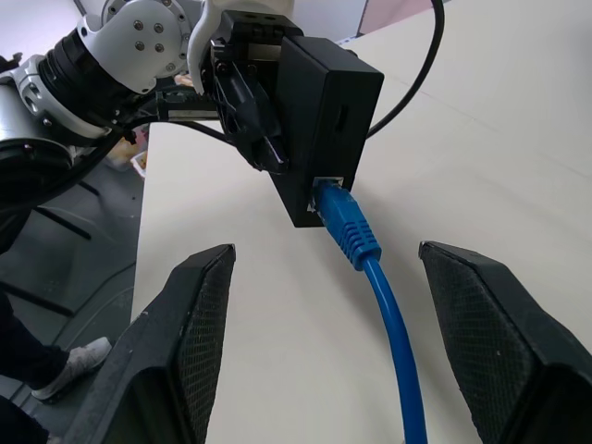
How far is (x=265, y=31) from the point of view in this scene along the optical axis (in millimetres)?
167

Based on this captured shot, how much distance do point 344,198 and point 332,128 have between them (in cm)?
2.5

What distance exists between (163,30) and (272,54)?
8.5 centimetres

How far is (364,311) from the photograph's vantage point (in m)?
0.249

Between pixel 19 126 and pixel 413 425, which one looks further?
pixel 19 126

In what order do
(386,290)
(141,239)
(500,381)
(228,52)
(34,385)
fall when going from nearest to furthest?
(500,381) < (386,290) < (228,52) < (141,239) < (34,385)

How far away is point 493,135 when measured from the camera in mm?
356

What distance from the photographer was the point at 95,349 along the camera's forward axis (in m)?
1.018

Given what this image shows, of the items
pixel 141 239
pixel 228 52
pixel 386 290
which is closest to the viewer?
pixel 386 290

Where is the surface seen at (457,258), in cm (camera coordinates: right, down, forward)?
(3.8, 0.8, 8.3)

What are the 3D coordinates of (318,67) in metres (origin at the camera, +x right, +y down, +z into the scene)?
(0.009, -0.049, 0.115)

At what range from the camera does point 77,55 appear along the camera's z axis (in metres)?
0.214

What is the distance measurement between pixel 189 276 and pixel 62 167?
229 mm

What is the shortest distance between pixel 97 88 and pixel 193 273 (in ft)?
0.663

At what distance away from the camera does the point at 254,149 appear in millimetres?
149

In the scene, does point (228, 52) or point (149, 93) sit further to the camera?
point (149, 93)

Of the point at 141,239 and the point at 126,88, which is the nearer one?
the point at 126,88

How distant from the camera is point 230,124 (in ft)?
0.524

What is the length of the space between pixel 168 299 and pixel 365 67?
0.095 meters

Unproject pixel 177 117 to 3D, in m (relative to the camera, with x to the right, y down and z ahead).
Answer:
(-0.059, -0.054, 0.189)

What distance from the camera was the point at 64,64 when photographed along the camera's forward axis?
21.7 cm

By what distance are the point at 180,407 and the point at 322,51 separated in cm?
11.7

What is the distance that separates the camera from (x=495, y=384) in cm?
6.6
